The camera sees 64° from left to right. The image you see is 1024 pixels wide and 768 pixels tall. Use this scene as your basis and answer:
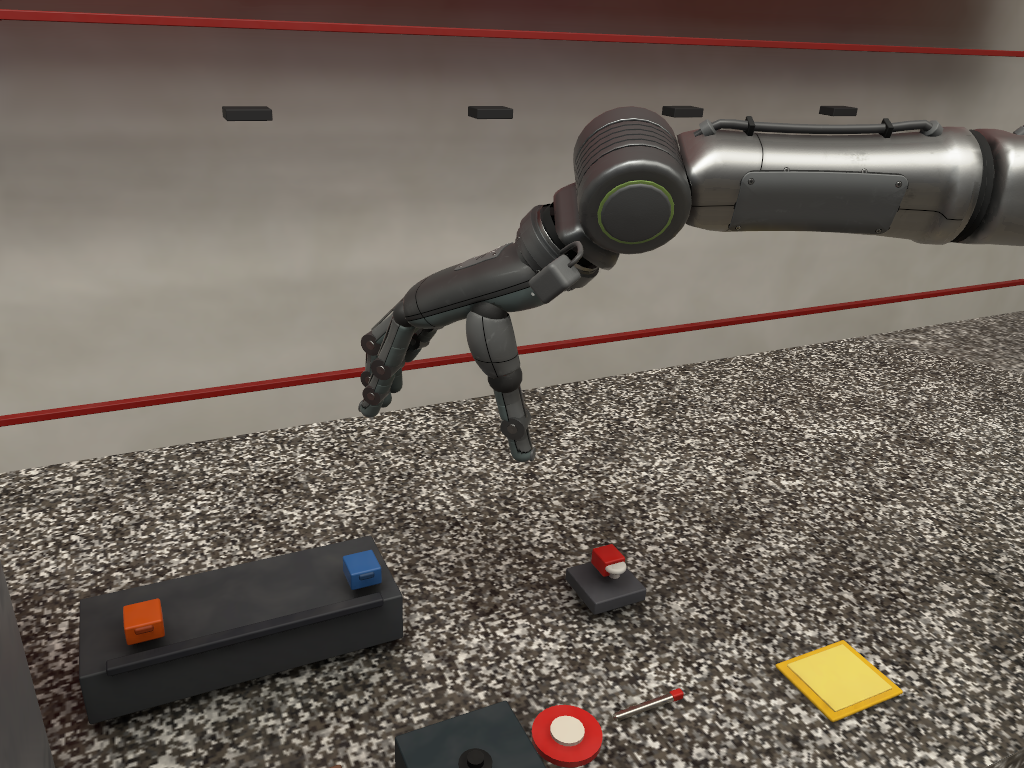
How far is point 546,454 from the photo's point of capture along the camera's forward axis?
1093mm

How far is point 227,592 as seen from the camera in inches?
28.35

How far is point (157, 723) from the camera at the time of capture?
0.661 metres

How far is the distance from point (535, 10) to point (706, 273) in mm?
1016

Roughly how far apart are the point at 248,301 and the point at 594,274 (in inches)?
65.01

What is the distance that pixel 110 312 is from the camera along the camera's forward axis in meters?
1.925

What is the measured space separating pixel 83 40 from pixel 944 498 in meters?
1.805

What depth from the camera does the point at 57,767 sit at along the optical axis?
619 mm

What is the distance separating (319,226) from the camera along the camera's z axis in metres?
2.056

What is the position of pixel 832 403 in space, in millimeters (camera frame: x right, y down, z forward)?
(507, 31, 1285)

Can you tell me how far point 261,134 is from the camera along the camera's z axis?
1.911m

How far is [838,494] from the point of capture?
1.035 m

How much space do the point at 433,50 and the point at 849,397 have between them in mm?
1320

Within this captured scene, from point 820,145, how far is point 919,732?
1.647ft

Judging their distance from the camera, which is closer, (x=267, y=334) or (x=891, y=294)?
(x=267, y=334)

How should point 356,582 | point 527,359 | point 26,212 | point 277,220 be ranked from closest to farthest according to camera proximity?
point 356,582 → point 26,212 → point 277,220 → point 527,359

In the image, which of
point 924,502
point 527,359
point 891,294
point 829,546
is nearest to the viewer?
point 829,546

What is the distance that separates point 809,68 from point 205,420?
2067 millimetres

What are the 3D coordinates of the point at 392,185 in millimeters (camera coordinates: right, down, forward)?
(-308, -512, 2095)

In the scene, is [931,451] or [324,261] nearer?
[931,451]

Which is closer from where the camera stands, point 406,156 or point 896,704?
point 896,704

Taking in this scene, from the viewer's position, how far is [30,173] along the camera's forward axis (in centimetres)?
174.4

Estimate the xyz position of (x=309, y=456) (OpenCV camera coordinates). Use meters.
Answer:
(-0.264, 0.095, 1.059)
